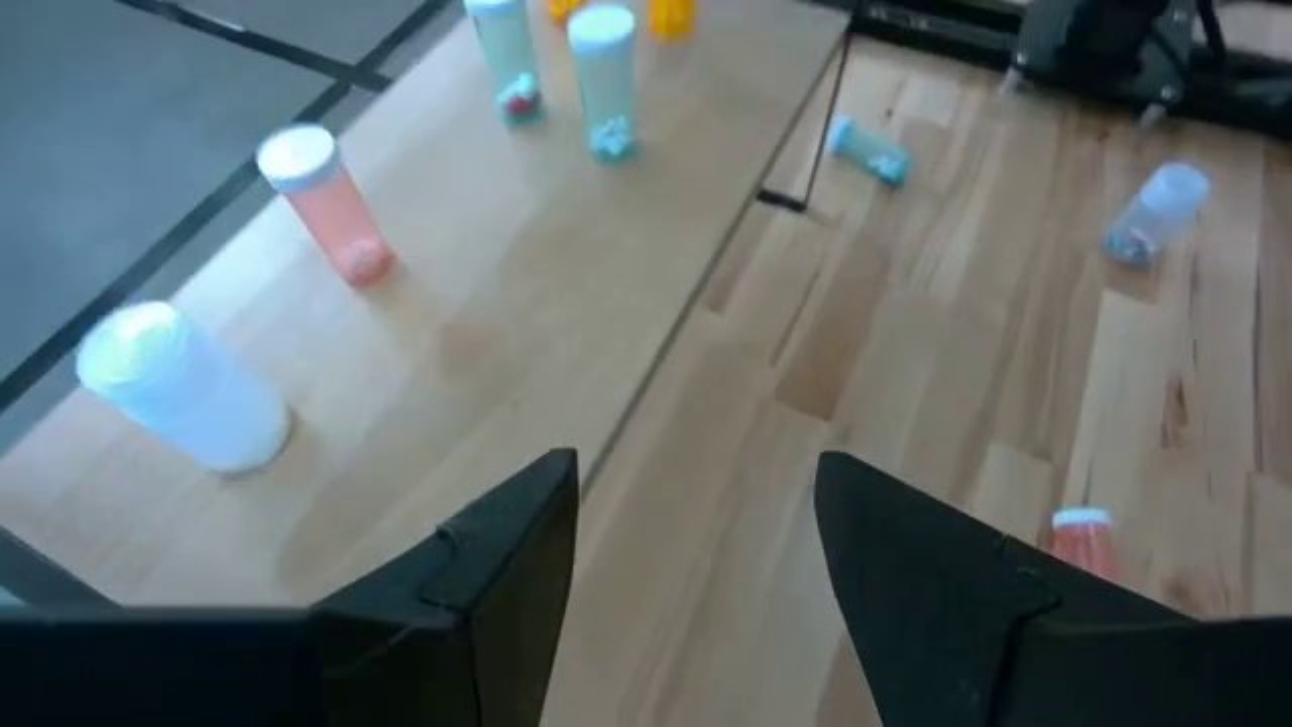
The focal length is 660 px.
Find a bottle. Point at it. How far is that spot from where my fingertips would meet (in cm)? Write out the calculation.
Where the fingertips would meet: at (710, 483), depth ≈ 11.0 cm
Bottle: at (297, 154), depth ≈ 22.3 cm
Ahead = object depth − fingertip depth = 22.3 − 11.0 = 11.3 cm
Right of the fingertips ≈ -13.1 cm
Down from the fingertips ≈ -9.3 cm
Total distance = √(ahead² + right² + down²) = √(11.3² + (-13.1)² + (-9.3)²) = 19.6 cm
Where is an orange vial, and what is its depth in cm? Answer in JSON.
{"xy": [1083, 524], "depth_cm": 33.1}
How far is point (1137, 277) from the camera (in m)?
0.434
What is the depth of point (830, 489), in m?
0.099
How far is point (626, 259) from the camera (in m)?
0.269
